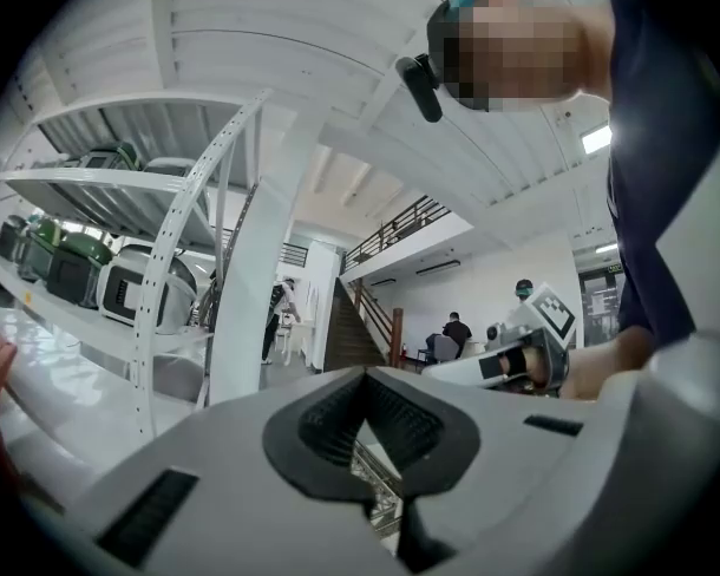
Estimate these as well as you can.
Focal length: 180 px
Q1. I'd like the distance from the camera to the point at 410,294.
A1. around 4.83 m

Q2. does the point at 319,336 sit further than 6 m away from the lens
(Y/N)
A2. N

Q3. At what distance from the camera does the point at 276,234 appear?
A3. around 0.82 m

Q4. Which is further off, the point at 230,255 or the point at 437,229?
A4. the point at 437,229

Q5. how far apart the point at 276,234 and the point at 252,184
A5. around 0.39 m

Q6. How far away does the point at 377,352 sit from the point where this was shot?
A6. around 3.71 m

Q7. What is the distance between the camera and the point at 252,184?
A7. around 0.86 m

